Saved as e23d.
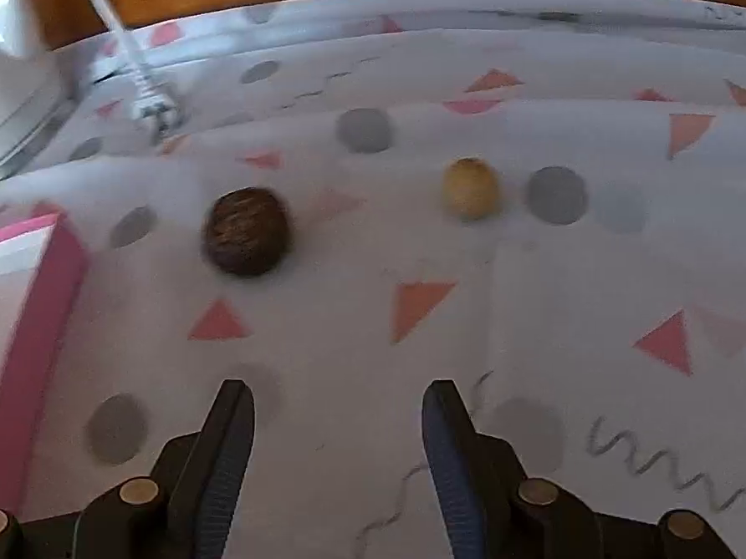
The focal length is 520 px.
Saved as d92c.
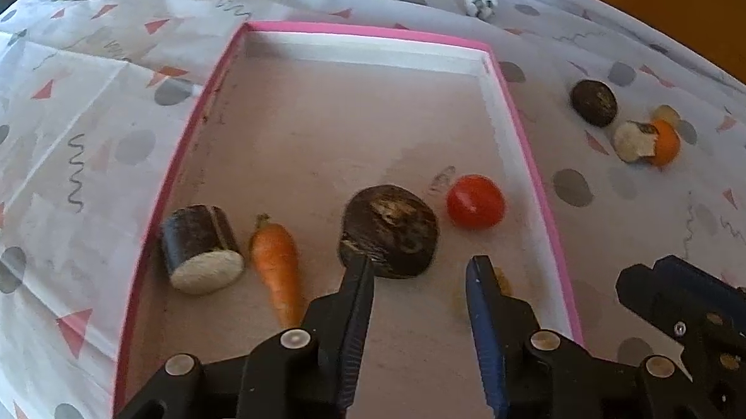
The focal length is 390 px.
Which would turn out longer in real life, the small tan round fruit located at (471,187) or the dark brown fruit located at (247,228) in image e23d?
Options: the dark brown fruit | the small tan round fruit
the dark brown fruit
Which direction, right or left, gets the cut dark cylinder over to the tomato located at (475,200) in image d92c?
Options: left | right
right
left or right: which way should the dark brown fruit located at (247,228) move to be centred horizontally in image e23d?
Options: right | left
right
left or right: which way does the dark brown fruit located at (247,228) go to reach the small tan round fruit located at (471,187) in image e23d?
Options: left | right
right
